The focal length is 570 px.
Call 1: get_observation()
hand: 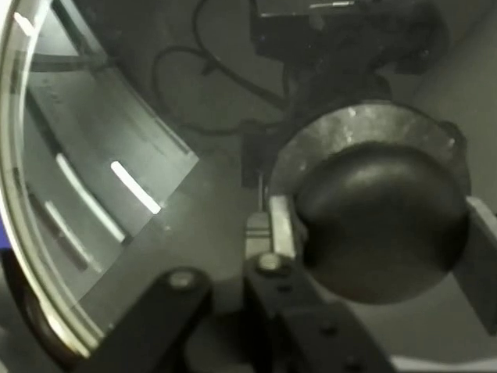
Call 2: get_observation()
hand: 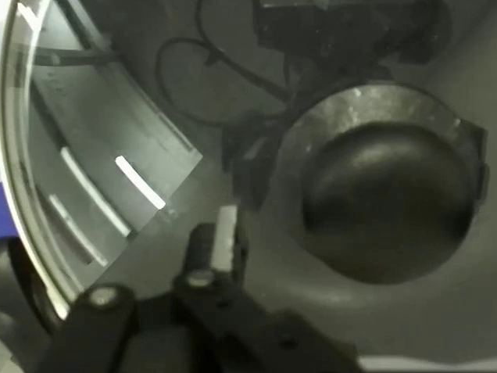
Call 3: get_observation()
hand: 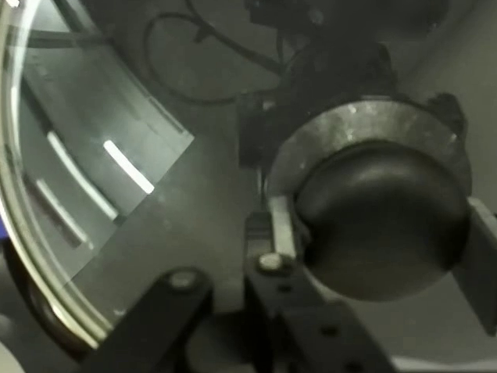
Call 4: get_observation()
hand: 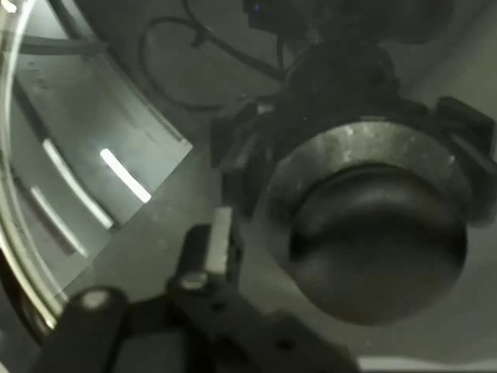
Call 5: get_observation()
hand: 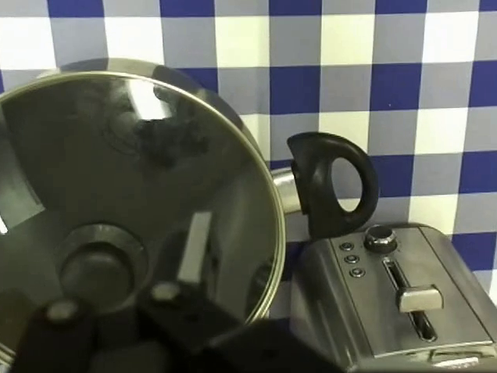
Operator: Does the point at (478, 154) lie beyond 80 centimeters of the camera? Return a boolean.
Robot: false
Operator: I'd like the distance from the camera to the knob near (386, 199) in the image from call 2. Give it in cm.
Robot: 14.9 centimeters
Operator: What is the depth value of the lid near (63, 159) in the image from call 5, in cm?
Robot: 36.1 centimeters
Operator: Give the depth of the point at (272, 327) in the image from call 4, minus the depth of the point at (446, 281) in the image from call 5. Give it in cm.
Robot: -33.7 centimeters
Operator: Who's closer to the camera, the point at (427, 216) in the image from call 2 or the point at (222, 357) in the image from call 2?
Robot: the point at (222, 357) in the image from call 2
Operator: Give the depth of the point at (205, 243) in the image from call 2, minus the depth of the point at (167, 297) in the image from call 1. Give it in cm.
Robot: 2.8 centimeters
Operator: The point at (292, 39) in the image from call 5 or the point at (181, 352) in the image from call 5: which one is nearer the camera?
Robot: the point at (181, 352) in the image from call 5
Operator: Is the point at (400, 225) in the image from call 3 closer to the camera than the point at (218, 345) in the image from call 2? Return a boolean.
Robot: false
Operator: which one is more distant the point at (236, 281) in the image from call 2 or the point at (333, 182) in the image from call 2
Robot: the point at (333, 182) in the image from call 2
